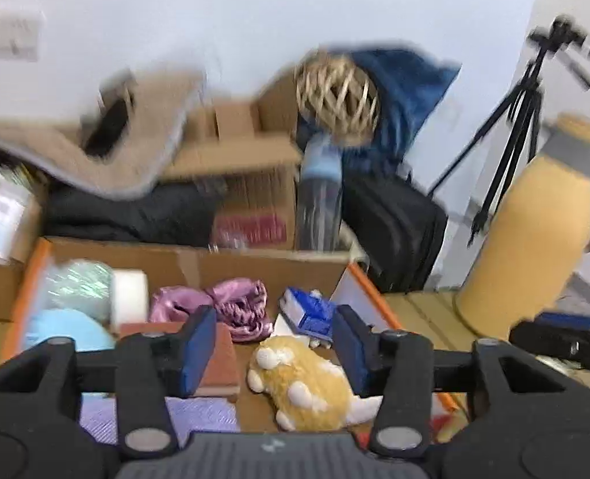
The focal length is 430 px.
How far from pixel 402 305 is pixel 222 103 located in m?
0.53

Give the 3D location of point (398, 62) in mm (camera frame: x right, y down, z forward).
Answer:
(231, -381, 863)

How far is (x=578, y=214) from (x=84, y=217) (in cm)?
57.9

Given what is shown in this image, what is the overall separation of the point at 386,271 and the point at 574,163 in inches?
11.32

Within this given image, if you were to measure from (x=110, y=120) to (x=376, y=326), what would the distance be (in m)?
0.52

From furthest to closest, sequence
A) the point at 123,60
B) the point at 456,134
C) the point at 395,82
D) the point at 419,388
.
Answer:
the point at 456,134 > the point at 395,82 > the point at 123,60 > the point at 419,388

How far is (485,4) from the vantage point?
1043 millimetres

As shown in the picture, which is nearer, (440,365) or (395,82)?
(440,365)

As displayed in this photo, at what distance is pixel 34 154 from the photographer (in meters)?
0.46

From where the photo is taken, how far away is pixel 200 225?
475 millimetres

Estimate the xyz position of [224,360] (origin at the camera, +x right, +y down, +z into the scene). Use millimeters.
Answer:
(-57, 100, 341)

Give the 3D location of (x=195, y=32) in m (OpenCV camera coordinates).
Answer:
(-0.207, -0.434, 0.811)

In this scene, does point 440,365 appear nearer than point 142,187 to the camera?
Yes

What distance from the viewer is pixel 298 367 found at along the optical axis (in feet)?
1.10

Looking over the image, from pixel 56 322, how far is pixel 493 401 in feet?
1.05

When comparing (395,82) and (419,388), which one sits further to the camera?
(395,82)

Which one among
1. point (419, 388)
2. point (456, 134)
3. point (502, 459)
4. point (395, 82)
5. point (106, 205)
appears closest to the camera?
point (502, 459)

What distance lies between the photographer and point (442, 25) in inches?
40.34

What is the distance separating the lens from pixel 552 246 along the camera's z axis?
1.495ft

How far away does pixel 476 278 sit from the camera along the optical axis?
0.54 metres

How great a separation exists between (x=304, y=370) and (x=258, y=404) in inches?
2.05

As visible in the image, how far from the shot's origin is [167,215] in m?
0.45

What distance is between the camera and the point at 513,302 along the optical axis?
1.623 ft
